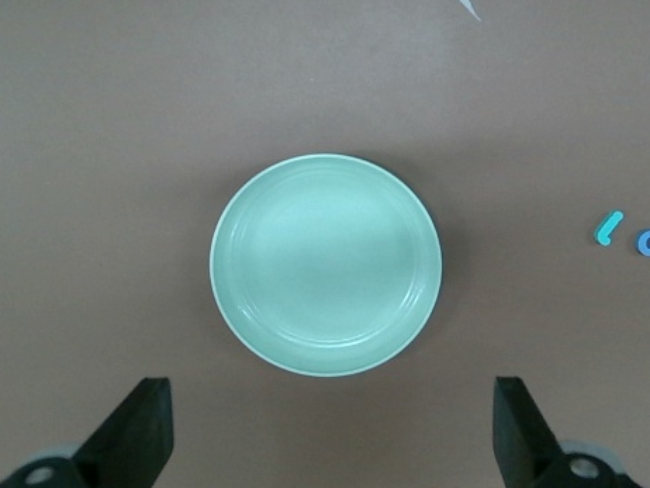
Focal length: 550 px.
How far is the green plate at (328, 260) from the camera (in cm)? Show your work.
Real span ≈ 19.8 cm
Opposite edges: (210, 265), (441, 265)
Span in pixels = 441 − 210 = 231 px
Distance = focal length × real span / span in pixels = 550 × 19.8 / 231 = 47.1 cm
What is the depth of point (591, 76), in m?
0.469
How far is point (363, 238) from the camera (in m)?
0.483
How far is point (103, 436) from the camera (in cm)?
11.7
